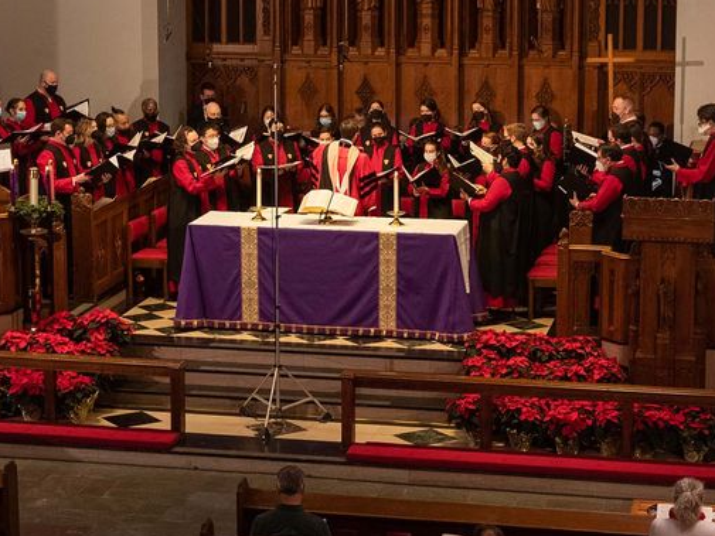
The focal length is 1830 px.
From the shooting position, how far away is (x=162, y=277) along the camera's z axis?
56.7ft

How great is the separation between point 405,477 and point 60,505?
2387 millimetres

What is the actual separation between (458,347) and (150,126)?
15.9ft

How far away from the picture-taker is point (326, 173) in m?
16.6

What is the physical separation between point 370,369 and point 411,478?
135 cm

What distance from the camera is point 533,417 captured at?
1296 cm

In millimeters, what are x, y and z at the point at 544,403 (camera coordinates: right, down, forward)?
(1330, 967, 13065)

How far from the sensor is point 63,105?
1915cm

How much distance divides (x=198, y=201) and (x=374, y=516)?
6.52m

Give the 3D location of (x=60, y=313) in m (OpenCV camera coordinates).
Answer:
(-2.46, 0.37, 15.22)

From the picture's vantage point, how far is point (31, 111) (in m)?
18.8

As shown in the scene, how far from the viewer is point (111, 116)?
18385mm

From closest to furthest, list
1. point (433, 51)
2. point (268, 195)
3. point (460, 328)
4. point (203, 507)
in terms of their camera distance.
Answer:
point (203, 507) < point (460, 328) < point (268, 195) < point (433, 51)

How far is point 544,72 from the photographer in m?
20.0

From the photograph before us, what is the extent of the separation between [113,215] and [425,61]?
4.96m

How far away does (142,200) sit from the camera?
17444 millimetres

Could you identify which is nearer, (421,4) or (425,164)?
(425,164)

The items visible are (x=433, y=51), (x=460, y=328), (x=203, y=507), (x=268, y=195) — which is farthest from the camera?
(x=433, y=51)

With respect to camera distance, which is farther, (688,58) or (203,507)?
(688,58)

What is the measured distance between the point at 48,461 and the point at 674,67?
29.4 ft

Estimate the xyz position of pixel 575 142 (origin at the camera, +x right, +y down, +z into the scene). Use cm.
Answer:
(198, -115, 1664)

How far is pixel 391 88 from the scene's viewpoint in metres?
20.5
